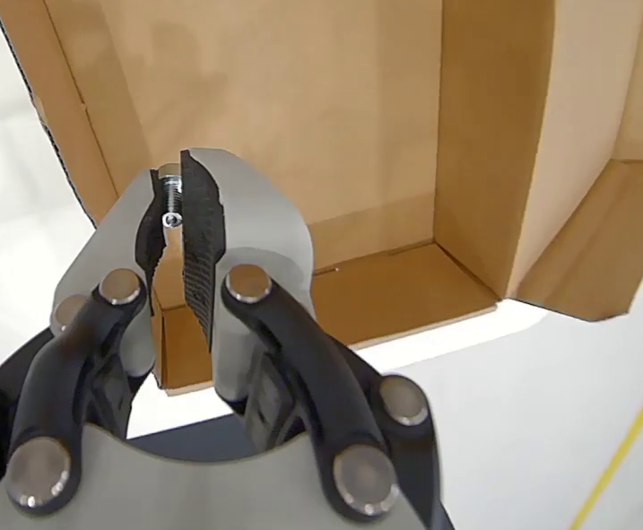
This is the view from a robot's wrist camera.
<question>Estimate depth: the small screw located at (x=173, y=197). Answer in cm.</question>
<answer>12.0 centimeters</answer>
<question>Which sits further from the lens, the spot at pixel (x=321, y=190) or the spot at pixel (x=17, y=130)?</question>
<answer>the spot at pixel (x=321, y=190)</answer>
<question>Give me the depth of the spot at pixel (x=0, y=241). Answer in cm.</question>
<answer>23.5 centimeters</answer>
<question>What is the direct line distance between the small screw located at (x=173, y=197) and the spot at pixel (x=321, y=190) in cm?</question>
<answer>17.2 centimeters</answer>
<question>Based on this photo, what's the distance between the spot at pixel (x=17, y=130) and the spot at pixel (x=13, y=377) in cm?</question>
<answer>19.0 centimeters</answer>
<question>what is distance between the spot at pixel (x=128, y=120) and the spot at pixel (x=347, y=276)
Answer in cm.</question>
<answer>18.3 centimeters</answer>
